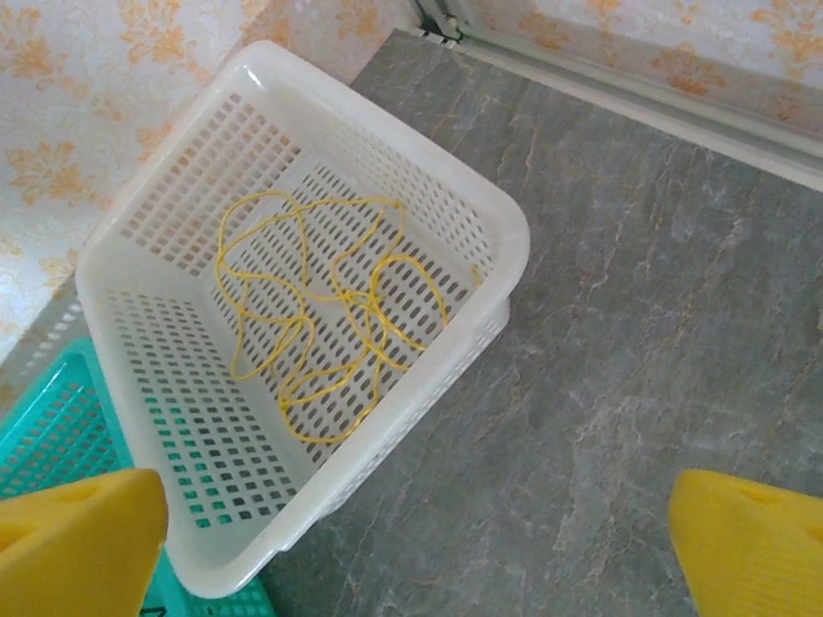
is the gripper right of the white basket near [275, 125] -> yep
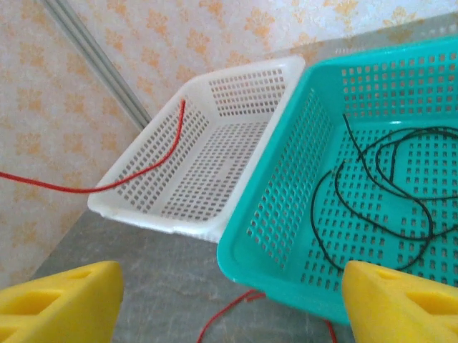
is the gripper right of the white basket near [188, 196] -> yep
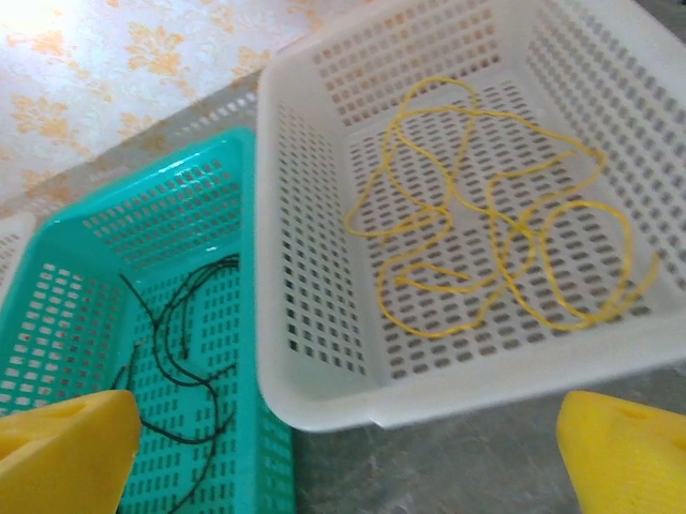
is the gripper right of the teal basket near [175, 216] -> yep
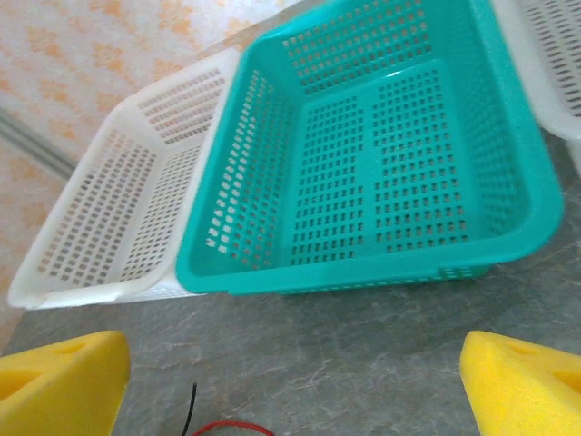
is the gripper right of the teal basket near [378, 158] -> nope
